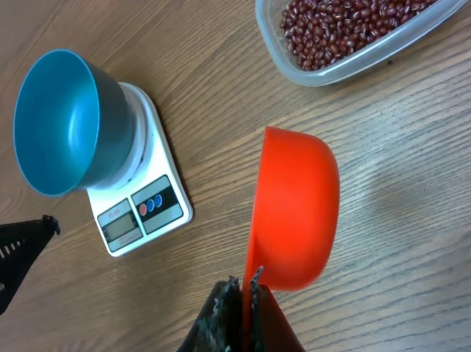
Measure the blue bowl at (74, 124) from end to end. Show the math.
Actual span ≈ 16.3 cm
Endpoints: (47, 54), (89, 187)
Span in pixels = √((89 − 47)² + (187 − 54)²) = 139 px
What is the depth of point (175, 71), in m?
0.42
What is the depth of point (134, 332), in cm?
44.2
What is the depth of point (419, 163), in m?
0.28
